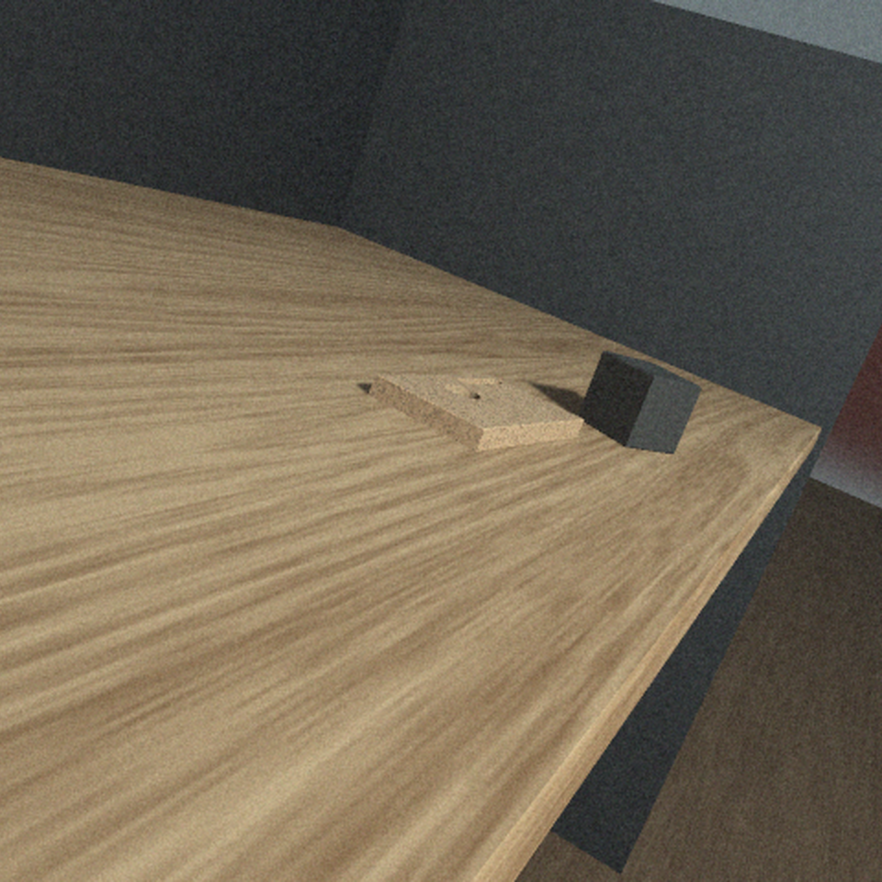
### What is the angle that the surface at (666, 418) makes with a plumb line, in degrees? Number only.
0

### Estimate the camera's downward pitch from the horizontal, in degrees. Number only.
15

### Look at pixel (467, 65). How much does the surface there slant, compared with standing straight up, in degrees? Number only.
0

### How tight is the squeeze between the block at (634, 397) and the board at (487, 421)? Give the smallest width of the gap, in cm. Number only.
4

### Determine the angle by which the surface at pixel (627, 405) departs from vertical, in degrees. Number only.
0

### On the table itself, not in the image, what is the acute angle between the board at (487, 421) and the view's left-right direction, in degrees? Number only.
56

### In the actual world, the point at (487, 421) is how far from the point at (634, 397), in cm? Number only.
15

